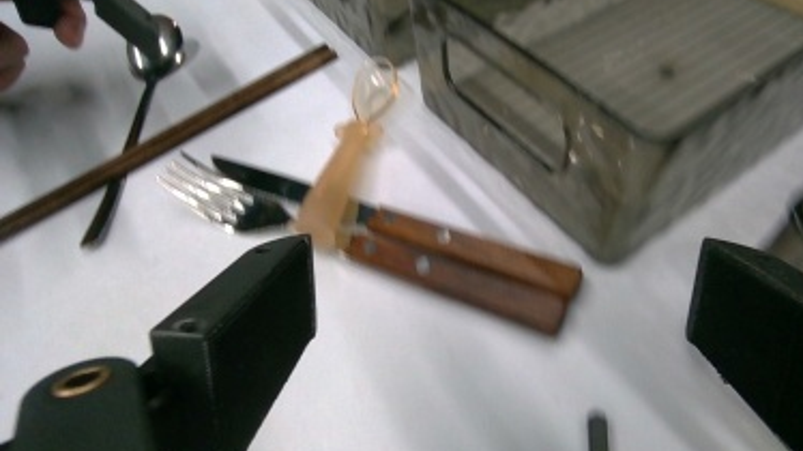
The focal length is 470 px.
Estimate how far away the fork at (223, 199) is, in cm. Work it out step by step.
Physical span ≈ 2.4 cm
Edges: (213, 221), (232, 181)
Apparent span = √((232 − 213)² + (221 − 181)²) = 44 px
Depth = focal length × physical span / apparent span = 470 × 2.4 / 44 = 25.6 cm
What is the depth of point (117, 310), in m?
0.21
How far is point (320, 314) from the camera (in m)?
0.20
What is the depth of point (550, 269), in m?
0.19
